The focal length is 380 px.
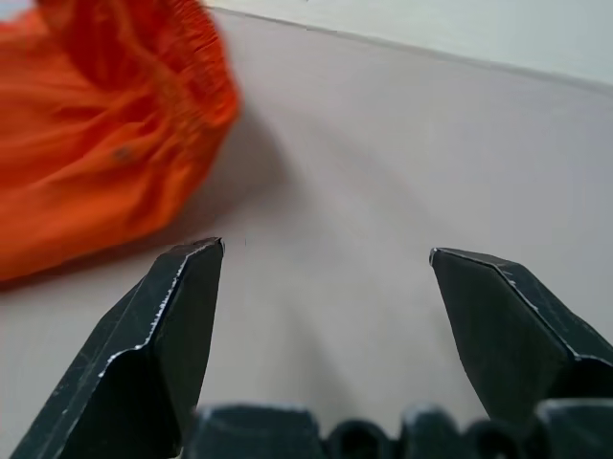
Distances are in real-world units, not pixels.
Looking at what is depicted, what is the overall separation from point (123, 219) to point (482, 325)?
0.563 feet

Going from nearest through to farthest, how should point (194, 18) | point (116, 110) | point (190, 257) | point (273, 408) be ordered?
point (273, 408), point (190, 257), point (194, 18), point (116, 110)

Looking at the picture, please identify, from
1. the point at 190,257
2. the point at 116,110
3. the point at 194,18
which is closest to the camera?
the point at 190,257

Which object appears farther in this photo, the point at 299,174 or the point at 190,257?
the point at 299,174

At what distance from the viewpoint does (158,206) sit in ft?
0.635

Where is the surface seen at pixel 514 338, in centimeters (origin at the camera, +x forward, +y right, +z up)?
(6.7, 3.9, -2.0)

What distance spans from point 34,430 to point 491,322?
0.078 meters

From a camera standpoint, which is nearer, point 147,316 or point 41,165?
point 147,316

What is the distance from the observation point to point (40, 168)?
0.219 meters

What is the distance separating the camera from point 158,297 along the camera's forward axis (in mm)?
64

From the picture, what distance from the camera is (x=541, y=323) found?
6.2cm

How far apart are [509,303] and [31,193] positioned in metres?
0.237

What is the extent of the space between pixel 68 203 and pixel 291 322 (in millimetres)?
137

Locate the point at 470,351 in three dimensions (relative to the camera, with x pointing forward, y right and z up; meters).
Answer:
(0.082, 0.037, -0.027)

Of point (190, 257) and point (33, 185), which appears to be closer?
point (190, 257)

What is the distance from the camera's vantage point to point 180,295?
66mm

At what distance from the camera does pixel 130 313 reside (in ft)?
0.203

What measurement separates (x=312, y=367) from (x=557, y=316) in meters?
0.099

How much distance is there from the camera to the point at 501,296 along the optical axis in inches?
2.78

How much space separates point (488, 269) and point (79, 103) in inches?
11.32

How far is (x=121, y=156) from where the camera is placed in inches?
8.19

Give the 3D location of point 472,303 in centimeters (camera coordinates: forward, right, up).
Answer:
(8.1, 3.7, -1.6)

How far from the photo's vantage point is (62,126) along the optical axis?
245mm
